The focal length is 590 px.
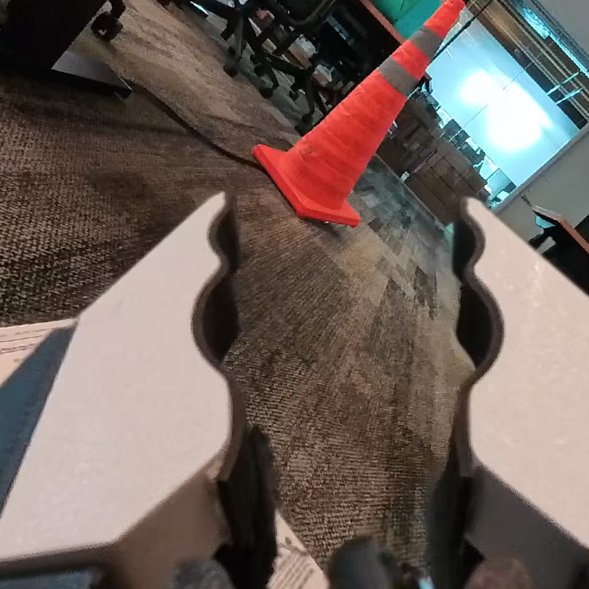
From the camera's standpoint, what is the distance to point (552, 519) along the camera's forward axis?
2.53 inches

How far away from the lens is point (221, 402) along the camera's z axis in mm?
82

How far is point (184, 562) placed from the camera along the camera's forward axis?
0.232 feet

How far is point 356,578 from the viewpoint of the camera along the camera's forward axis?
0.993 ft

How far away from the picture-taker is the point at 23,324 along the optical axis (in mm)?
556

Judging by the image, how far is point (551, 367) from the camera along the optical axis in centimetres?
8.3

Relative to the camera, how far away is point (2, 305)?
1.821 feet

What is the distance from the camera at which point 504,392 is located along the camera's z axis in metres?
0.080

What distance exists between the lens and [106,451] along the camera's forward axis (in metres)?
0.077
